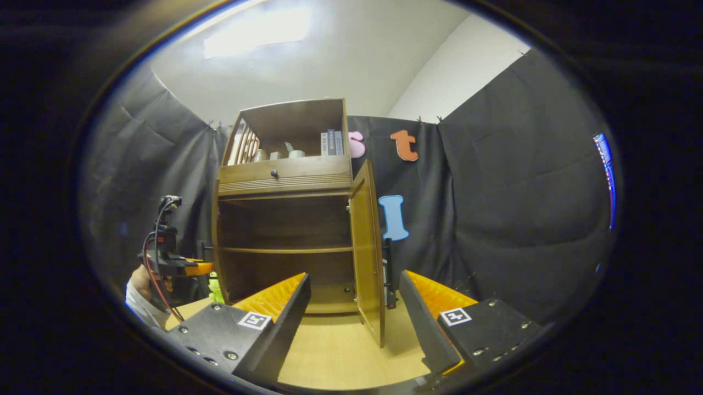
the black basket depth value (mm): Can't see any black basket.
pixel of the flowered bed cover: Not found.
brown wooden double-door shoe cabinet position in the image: column 285, row 231
